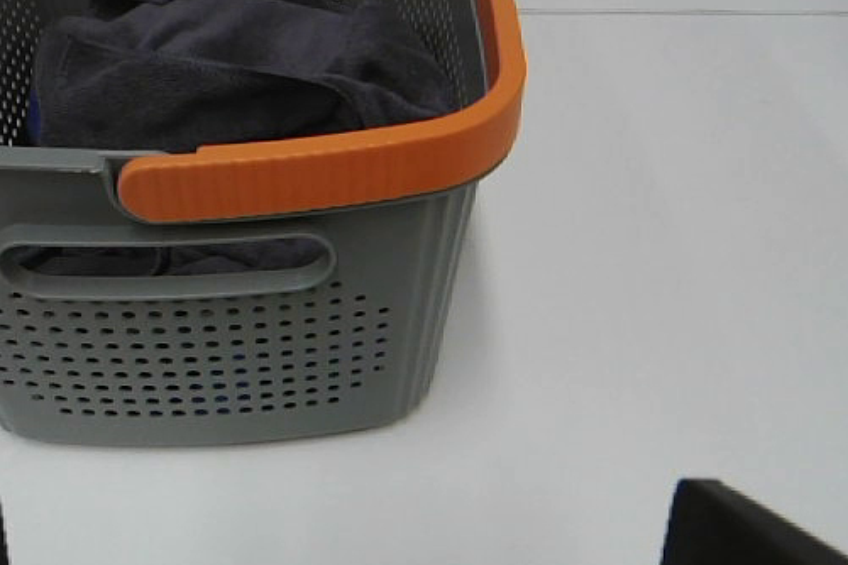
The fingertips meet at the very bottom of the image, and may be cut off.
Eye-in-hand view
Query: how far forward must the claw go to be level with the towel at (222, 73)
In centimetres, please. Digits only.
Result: 31
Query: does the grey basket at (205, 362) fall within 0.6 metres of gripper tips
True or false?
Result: True.
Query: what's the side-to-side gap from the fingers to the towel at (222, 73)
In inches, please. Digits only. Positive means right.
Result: -2
